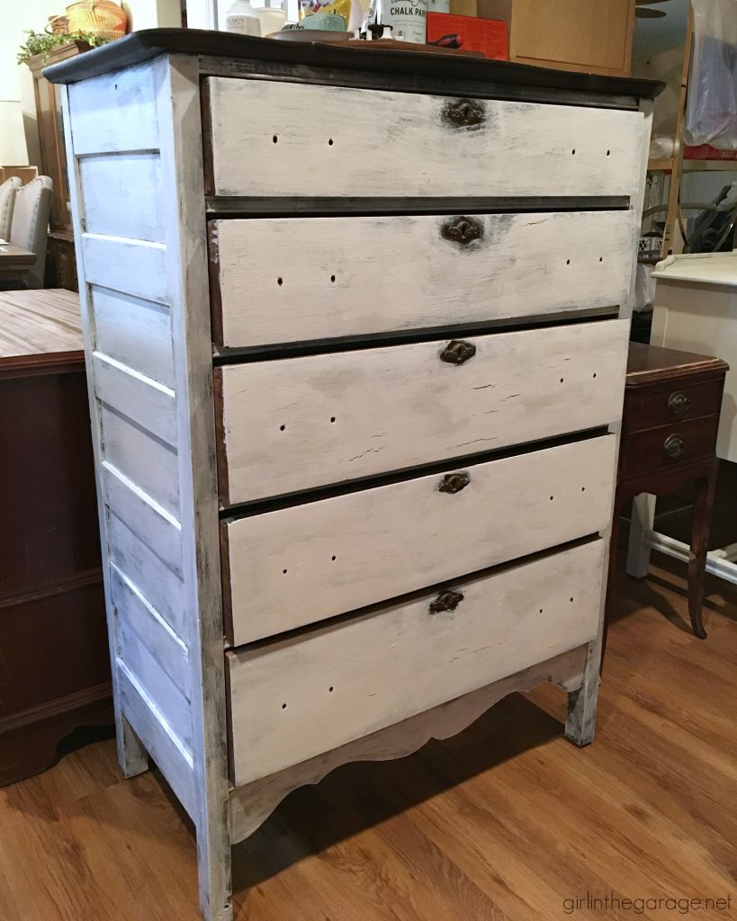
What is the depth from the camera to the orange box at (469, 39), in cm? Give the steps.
Edges: (426, 29), (508, 41)
Actual size across the line of sight ≈ 13.6 cm
Apparent size = sqrt((508 - 426)^2 + (41 - 29)^2) = 83 px
Focal length ≈ 840 px
Distance = focal length * actual size / apparent size = 840 * 13.6 / 83 = 137.6 cm
